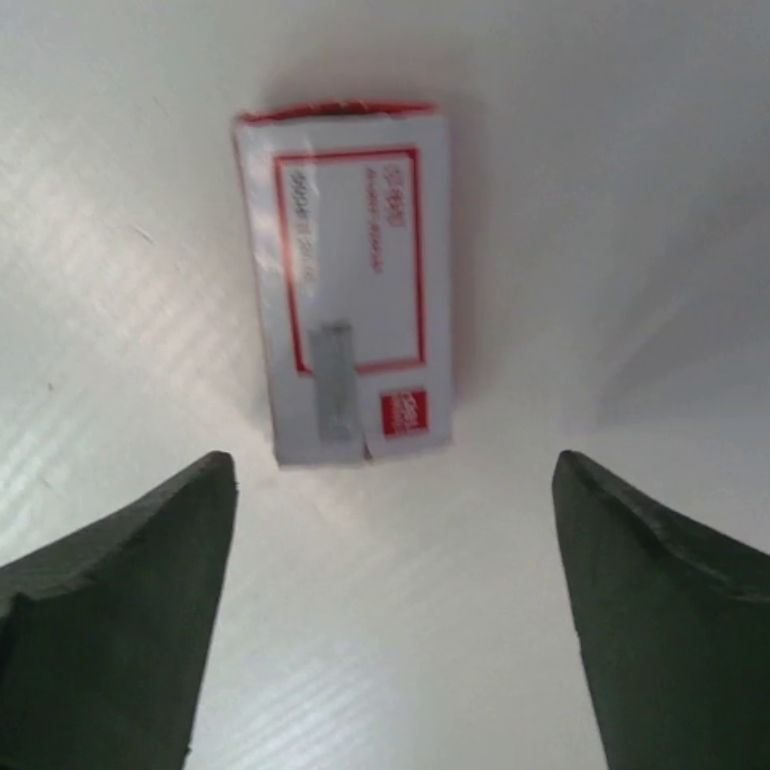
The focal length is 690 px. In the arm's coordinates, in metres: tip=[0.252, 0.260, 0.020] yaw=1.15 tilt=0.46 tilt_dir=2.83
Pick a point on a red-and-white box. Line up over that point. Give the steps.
Red-and-white box: at (342, 159)
Where the gripper would land: (393, 464)
Error right in the picture ≈ -0.008 m
Error up in the picture ≈ 0.063 m
Picture right, in the arm's axes = (cos(yaw), sin(yaw)) = (cos(1.15), sin(1.15)) = (0.408, 0.913)
Picture up, in the arm's axes = (-sin(yaw), cos(yaw)) = (-0.913, 0.408)
Move = error right · picture right + error up · picture up = -0.008 · (0.408, 0.913) + 0.063 · (-0.913, 0.408) = (-0.061, 0.018) m
Goal = tip + move = (0.252, 0.260) + (-0.061, 0.018) = (0.191, 0.278) m
Length of the move = √((-0.061)² + 0.018²) = 0.064 m
Lined up before moving (within 0.02 m)? 0.064 ≥ 0.02, so no
